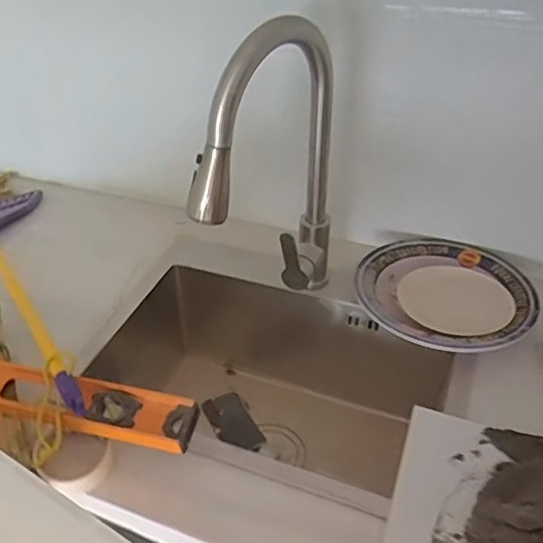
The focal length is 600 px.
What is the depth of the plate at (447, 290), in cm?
88.5
